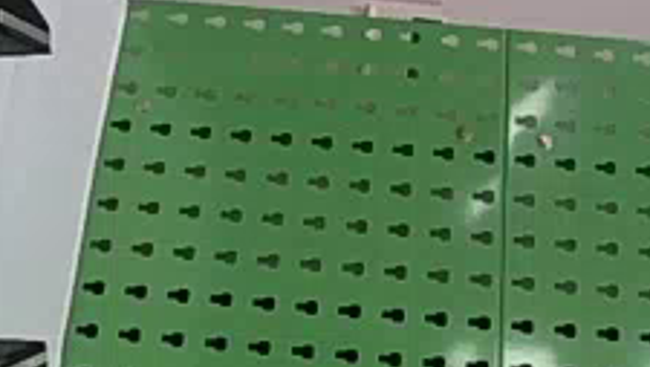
What depth would a depth sensor at the camera report for the point at (599, 299)? A rough figure will do. 0.66 m
The point at (535, 91) — depth? A rough figure will do. 0.72 m
What distance separates the point at (50, 209) from the camera? A rough figure will do. 0.60 m
What is the depth value of the point at (261, 319)? A rough figure will do. 0.65 m
